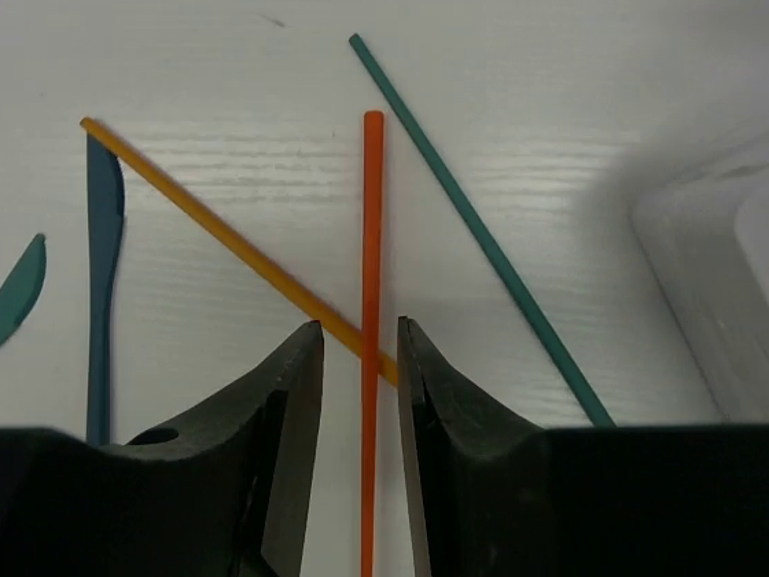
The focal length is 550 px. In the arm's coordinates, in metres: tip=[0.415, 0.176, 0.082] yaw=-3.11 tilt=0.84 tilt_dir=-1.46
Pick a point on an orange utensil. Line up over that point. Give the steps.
Orange utensil: at (372, 230)
Spot straight below the gripper: (378, 307)
Error right in the picture ≈ -0.002 m
Error up in the picture ≈ 0.029 m
Picture right, in the arm's axes = (cos(yaw), sin(yaw)) = (cos(-3.11), sin(-3.11)) = (-1.000, -0.032)
Picture up, in the arm's axes = (-sin(yaw), cos(yaw)) = (0.032, -1.000)
Move = error right · picture right + error up · picture up = -0.002 · (-1.000, -0.032) + 0.029 · (0.032, -1.000) = (0.003, -0.029) m
Target = tip + move = (0.415, 0.176) + (0.003, -0.029) = (0.418, 0.147) m
Length of the move = √(0.003² + (-0.029)²) = 0.029 m
Lined up before moving (within 0.02 m)? 0.029 ≥ 0.02, so no
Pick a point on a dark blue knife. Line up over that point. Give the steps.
Dark blue knife: at (102, 271)
Spot straight below the gripper: (378, 307)
Error right in the picture ≈ -0.109 m
Error up in the picture ≈ 0.014 m
Picture right, in the arm's axes = (cos(yaw), sin(yaw)) = (cos(-3.11), sin(-3.11)) = (-1.000, -0.032)
Picture up, in the arm's axes = (-sin(yaw), cos(yaw)) = (0.032, -1.000)
Move = error right · picture right + error up · picture up = -0.109 · (-1.000, -0.032) + 0.014 · (0.032, -1.000) = (0.109, -0.011) m
Target = tip + move = (0.415, 0.176) + (0.109, -0.011) = (0.524, 0.165) m
Length of the move = √(0.109² + (-0.011)²) = 0.110 m
Lined up before moving (within 0.02 m)? 0.110 ≥ 0.02, so no
